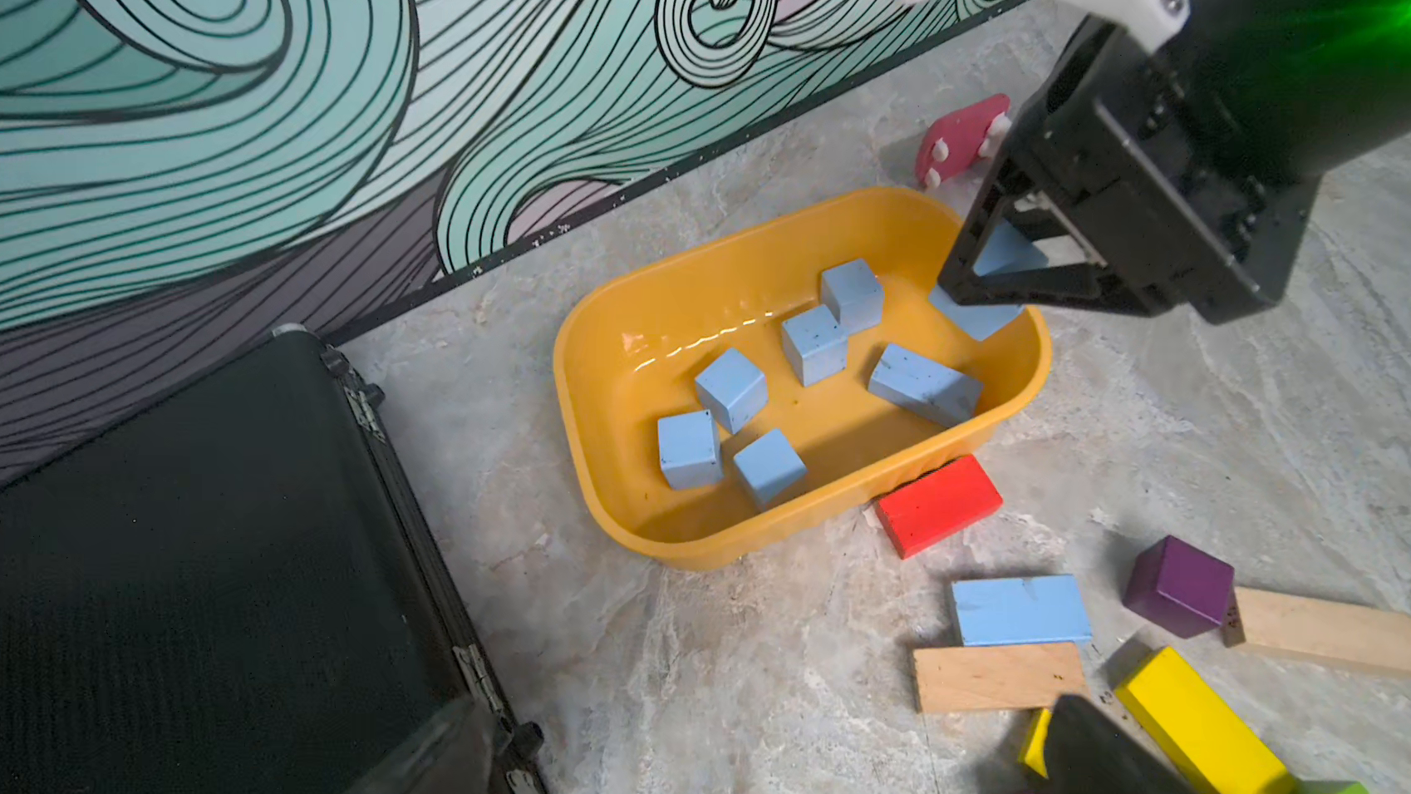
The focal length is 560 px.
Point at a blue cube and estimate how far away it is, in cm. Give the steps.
Pixel: (734, 389)
Opposite edges: (709, 365), (755, 413)
Apparent size = √((755 - 709)² + (413 - 365)²) = 66 px
Actual size ≈ 3.8 cm
Distance = focal length · actual size / apparent size = 560 · 3.8 / 66 = 32.2 cm
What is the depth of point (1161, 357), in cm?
35.1
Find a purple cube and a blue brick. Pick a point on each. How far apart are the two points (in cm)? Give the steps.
Purple cube: pixel (1182, 583), depth ≈ 25.5 cm
Blue brick: pixel (689, 437), depth ≈ 30.7 cm
Gap in the image plane ≈ 24.0 cm
Depth gap = 30.7 - 25.5 = 5.2 cm
Straight-line distance = √(gap in the image plane² + depth gap²) = √(24.0² + 5.2²) = 24.6 cm
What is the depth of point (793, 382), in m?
0.357
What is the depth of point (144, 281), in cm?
35.1
